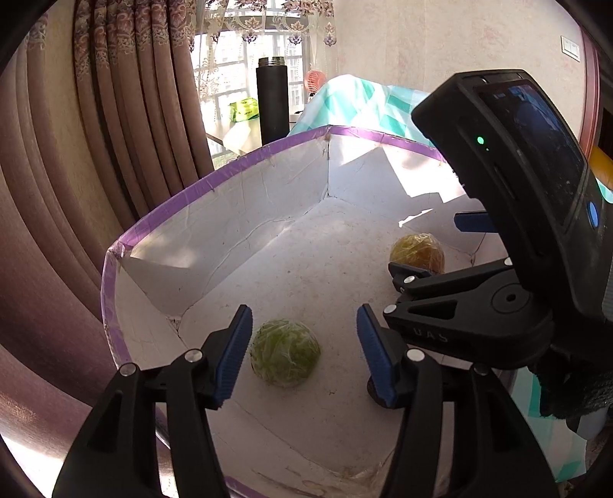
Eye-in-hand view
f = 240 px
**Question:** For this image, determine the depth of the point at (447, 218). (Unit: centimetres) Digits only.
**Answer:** 26.3

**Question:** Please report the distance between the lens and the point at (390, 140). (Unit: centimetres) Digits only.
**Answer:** 26.3

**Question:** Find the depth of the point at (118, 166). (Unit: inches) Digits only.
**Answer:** 19.8

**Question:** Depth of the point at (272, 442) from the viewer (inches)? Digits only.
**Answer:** 5.4

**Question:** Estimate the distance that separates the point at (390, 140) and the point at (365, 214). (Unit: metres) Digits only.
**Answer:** 0.113

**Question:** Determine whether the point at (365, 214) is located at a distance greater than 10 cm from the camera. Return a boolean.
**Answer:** True

